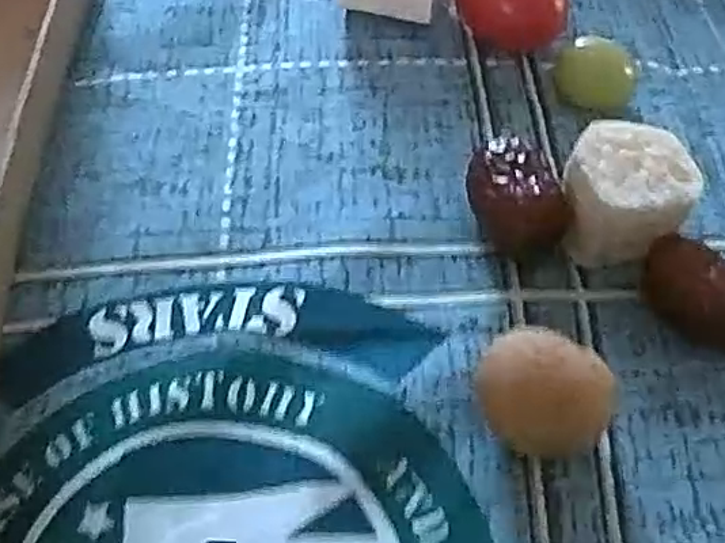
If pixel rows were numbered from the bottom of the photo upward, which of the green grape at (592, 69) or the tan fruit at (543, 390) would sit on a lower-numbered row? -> the tan fruit
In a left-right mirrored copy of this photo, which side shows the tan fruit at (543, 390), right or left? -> left
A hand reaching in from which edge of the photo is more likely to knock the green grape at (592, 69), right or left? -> right
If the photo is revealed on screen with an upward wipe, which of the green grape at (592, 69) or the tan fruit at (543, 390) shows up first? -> the tan fruit
